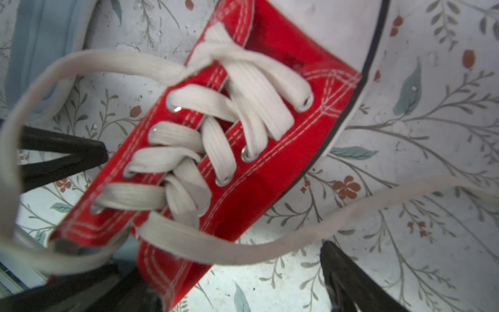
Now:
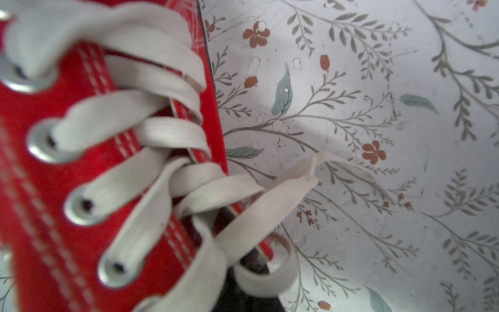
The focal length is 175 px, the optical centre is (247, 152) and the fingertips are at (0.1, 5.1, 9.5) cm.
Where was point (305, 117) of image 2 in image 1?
[433, 120]
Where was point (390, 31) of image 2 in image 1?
out of view
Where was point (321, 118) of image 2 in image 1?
[454, 123]
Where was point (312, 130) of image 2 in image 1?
[440, 135]
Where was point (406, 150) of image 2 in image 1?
out of view
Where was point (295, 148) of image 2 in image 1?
[416, 153]
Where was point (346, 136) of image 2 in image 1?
[482, 145]
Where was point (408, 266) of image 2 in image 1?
out of view
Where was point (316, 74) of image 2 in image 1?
[455, 72]
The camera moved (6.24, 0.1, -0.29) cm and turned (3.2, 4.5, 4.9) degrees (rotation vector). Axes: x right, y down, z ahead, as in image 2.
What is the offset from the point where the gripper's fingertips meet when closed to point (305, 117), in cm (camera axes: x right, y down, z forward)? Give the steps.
Match in image 1: (433, 120)
Lens distortion: small
Corrected for the turn = (433, 120) rotated by (-3.2, -4.5, -4.9) degrees = (402, 118)
Disparity in x = 402 − 305 = 97 px
Pixels from centre = 402 − 247 = 155 px
Depth = (focal length × move right − pixels from centre × move ahead) ÷ disparity = (175 × 6.24 − 155 × (-0.29)) ÷ 97 = (1092 − (-44.95)) ÷ 97 = 1136.95 ÷ 97 = 11.7 cm
Right of the camera = (x − centre x) × depth ÷ focal length = (305 − 247) × 11.7 ÷ 175 = 3.9 cm
Down from the camera = (y − centre y) × depth ÷ focal length = (117 − 152) × 11.7 ÷ 175 = -2.3 cm
From the fingertips = (right, down, depth) − fingertips = (3.9, -2.3, 11.7) − (0.1, 5.1, 9.5) = (3.8, -7.4, 2.2) cm
Would the fingertips close on that exact spot? no
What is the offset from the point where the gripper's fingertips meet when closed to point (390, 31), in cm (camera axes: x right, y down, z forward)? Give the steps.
Match in image 1: out of view, so can't triangulate
Estimated depth ≈ 11.0 cm
Right of the camera ≈ 9.1 cm
Down from the camera ≈ -7.1 cm
From the fingertips = (right, down, depth) − fingertips = (9.1, -7.1, 11.0) − (0.1, 5.1, 9.5) = (9.0, -12.2, 1.5) cm
Would the fingertips close on that exact spot? no
